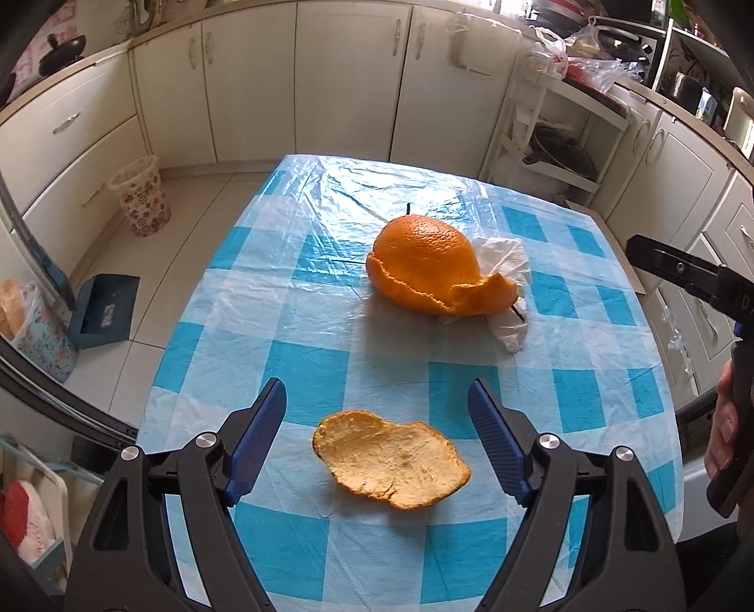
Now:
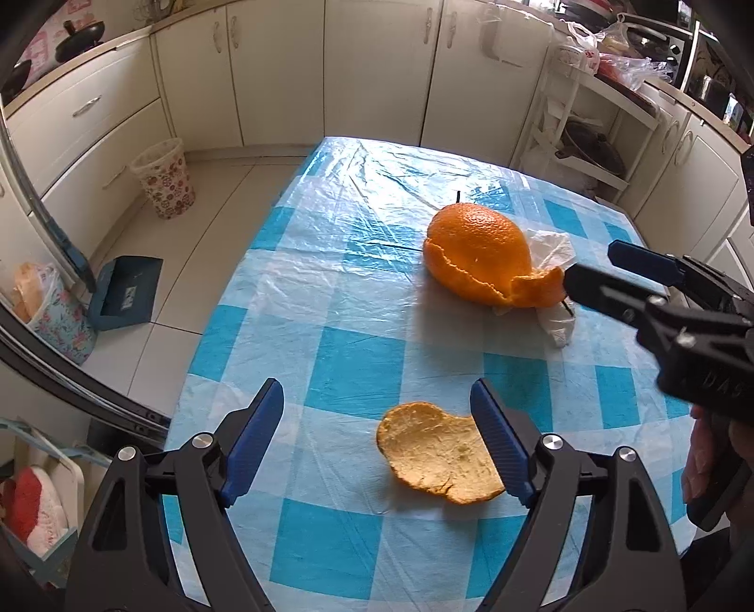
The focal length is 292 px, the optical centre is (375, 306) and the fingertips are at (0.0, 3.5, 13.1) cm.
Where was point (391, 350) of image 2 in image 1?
[336, 361]
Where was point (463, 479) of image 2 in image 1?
[405, 486]
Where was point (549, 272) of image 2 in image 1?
[488, 279]
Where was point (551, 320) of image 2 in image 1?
[501, 326]
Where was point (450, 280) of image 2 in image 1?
[391, 291]
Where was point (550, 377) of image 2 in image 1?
[501, 383]
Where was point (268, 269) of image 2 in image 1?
[224, 287]
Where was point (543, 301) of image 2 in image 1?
[487, 308]
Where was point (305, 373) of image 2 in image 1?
[254, 384]
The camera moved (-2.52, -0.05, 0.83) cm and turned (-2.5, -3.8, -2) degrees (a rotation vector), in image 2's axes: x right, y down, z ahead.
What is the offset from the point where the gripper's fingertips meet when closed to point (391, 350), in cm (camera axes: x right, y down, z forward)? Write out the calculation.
Match in image 1: (336, 361)
Lens distortion: small
Without the rotation = (336, 361) rotated by (2.5, 3.8, 2) degrees = (354, 347)
Disparity in x = 354 - 391 = -37 px
Pixels from centre = 354 - 375 = -21 px
Depth = (focal length × move right - pixels from centre × move ahead) / disparity = (292 × (-2.52) - (-21) × 0.83) / (-37) = (-735.84 - (-17.43)) / (-37) = -718.41 / (-37) = 19.4 cm
Right of the camera = (x - centre x) × depth / focal length = (391 - 375) × 19.4 / 292 = 1.1 cm
Down from the camera = (y - centre y) × depth / focal length = (350 - 306) × 19.4 / 292 = 2.9 cm
Offset = (right, down, depth) - fingertips = (1.1, 2.9, 19.4) - (0.0, 3.5, 13.1) = (1.1, -0.6, 6.3) cm
Would the fingertips close on that exact spot? no
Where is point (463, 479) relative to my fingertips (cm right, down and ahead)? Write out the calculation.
Match in image 1: (405, 486)
Lens distortion: too large to triangulate
Depth by eye ≈ 13.4 cm
Right of the camera ≈ 4.8 cm
Down from the camera ≈ 9.5 cm
Offset = (right, down, depth) - fingertips = (4.8, 9.5, 13.4) - (0.0, 3.5, 13.1) = (4.8, 6.0, 0.3) cm
Would the fingertips close on that exact spot? no
